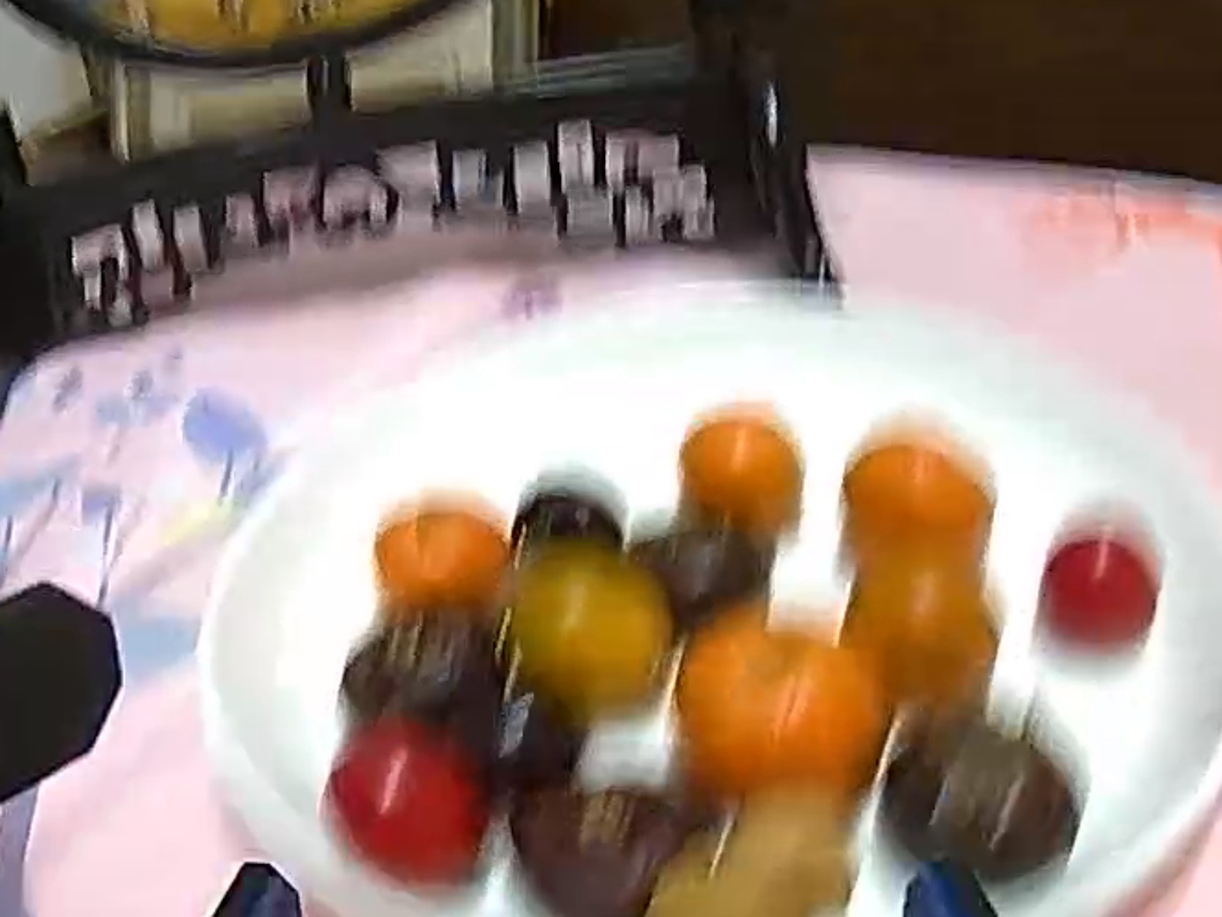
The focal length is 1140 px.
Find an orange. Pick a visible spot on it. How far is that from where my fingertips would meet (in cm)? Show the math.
Where the fingertips would meet: pixel (619, 905), depth: about 12.9 cm
Orange: pixel (773, 706), depth: about 22.2 cm
Forward = object depth - fingertip depth = 22.2 - 12.9 = 9.3 cm
Right of the fingertips: about 3.1 cm
Down from the fingertips: about -1.4 cm
Straight-line distance = sqrt(forward^2 + right^2 + down^2) = sqrt(9.3^2 + 3.1^2 + (-1.4)^2) = 9.9 cm
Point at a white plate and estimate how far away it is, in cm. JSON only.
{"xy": [600, 389], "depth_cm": 36.3}
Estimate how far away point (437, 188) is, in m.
0.46
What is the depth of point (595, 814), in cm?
21.8
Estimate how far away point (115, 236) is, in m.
0.46
